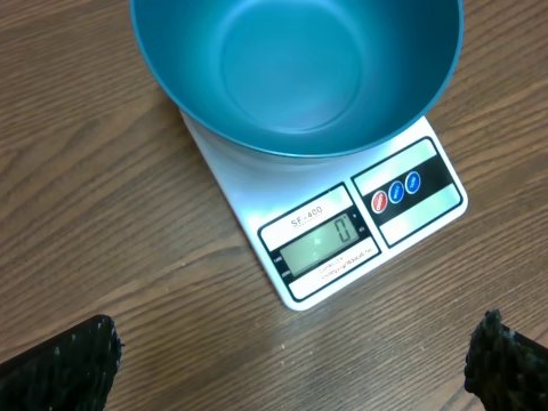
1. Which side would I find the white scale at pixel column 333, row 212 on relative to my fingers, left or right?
right
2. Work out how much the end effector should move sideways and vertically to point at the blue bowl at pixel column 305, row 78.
0.3 cm to the right; 4.1 cm up
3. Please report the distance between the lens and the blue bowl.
24.2 cm
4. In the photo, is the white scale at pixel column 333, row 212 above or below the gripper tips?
above
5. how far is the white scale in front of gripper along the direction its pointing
15.1 cm
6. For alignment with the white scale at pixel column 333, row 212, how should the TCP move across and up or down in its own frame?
2.3 cm to the right; 4.1 cm down
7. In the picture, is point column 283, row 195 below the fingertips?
no
